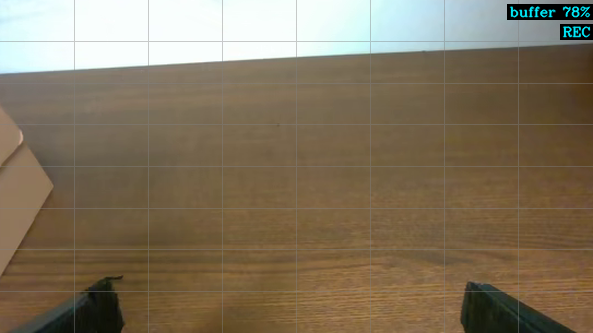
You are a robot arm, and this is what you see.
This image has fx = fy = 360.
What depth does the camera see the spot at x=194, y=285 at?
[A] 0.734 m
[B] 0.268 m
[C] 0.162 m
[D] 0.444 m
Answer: [B] 0.268 m
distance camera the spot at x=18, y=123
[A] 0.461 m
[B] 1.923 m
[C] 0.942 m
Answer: [A] 0.461 m
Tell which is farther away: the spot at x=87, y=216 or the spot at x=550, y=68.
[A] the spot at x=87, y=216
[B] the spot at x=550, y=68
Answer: [B] the spot at x=550, y=68
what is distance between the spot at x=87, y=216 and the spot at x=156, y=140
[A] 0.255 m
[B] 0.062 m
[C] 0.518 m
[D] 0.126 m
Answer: [D] 0.126 m
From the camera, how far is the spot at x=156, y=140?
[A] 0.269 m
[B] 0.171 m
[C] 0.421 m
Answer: [C] 0.421 m
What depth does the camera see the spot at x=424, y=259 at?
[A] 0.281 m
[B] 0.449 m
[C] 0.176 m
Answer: [A] 0.281 m
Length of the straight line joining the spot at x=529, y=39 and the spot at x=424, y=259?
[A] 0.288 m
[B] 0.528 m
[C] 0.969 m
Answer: [B] 0.528 m
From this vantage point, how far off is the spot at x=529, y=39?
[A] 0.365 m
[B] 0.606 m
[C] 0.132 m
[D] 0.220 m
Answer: [B] 0.606 m
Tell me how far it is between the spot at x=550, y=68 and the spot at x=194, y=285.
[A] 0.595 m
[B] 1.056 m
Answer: [A] 0.595 m
